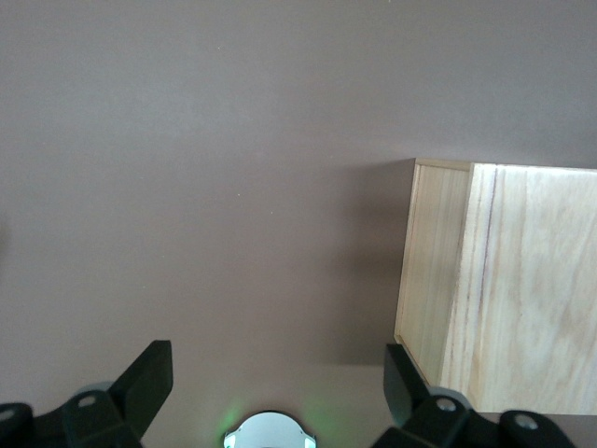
Not the pixel distance, the real one: how far is the surface at (160,189) from the surface at (205,373) in cm? Digits only. Answer: 37.2
Can you tell how far the surface at (160,189) is from the camera in cm? Digits only. Answer: 64.2
Determine the distance from the surface at (77,296) to the surface at (473,259). Answer in cm. Digits only. Answer: 68.3
The surface at (359,246) from the surface at (50,165), distance in cm? Digits only. Answer: 56.8
Is the gap between the camera and the surface at (359,246) smaller than 100 centimeters? Answer: Yes
